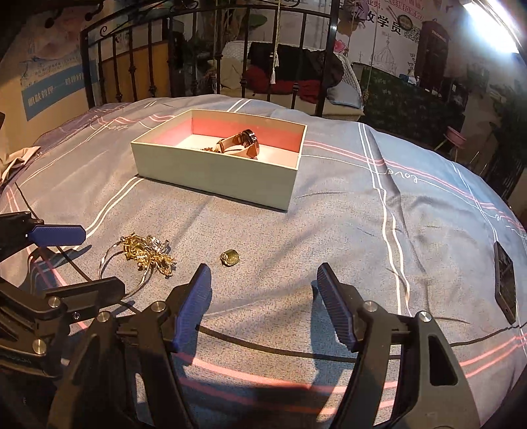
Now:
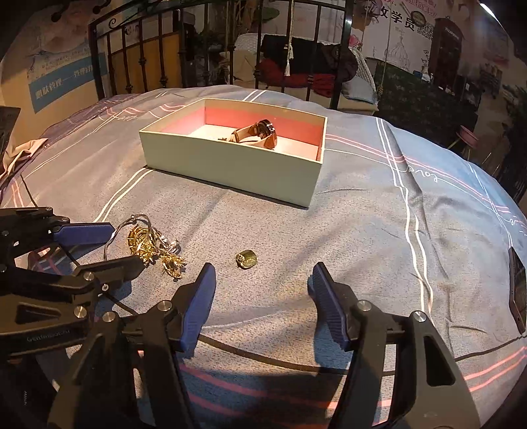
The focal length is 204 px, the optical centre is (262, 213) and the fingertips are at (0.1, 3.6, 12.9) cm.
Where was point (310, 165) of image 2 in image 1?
[287, 171]
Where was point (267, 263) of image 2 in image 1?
[248, 261]
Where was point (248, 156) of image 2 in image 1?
[231, 165]
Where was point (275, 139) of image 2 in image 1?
[257, 148]
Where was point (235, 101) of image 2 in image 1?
[220, 111]
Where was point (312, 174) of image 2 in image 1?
[289, 180]
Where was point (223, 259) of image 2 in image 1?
[209, 258]
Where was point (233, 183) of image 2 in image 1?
[218, 190]
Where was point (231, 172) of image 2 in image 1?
[216, 179]
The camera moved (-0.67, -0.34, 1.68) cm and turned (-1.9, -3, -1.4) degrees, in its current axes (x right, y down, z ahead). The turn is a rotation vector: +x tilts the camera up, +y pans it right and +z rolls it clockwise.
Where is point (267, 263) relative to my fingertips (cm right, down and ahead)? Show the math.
Match in image 1: (248, 261)
Lens distortion: small
With the camera's turn undone = (248, 261) rotated by (1.9, 3, 1.4) degrees = (258, 254)
Disparity in x = 258 - 267 = -9 px, too small to triangulate
Depth by eye ~ 13.8 cm
Right of the camera = (x - centre x) * depth / focal length = (267 - 262) * 13.8 / 204 = 0.3 cm
Down from the camera = (y - centre y) * depth / focal length = (263 - 213) * 13.8 / 204 = 3.4 cm
From the fingertips = (right, down, depth) - fingertips = (0.3, 3.4, 13.8) - (0.1, 3.6, 12.9) = (0.2, -0.2, 0.9) cm
Between the fingers? maybe
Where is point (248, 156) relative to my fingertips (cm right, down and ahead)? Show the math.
Match in image 1: (231, 165)
Lens distortion: small
With the camera's turn undone = (231, 165) rotated by (1.9, 3, 1.4) degrees = (243, 158)
Disparity in x = 243 - 248 = -5 px, too small to triangulate
Depth by eye ~ 16.7 cm
Right of the camera = (x - centre x) * depth / focal length = (248 - 262) * 16.7 / 204 = -1.1 cm
Down from the camera = (y - centre y) * depth / focal length = (156 - 213) * 16.7 / 204 = -4.7 cm
From the fingertips = (right, down, depth) - fingertips = (-1.1, -4.7, 16.7) - (0.1, 3.6, 12.9) = (-1.2, -8.3, 3.8) cm
Between the fingers? no
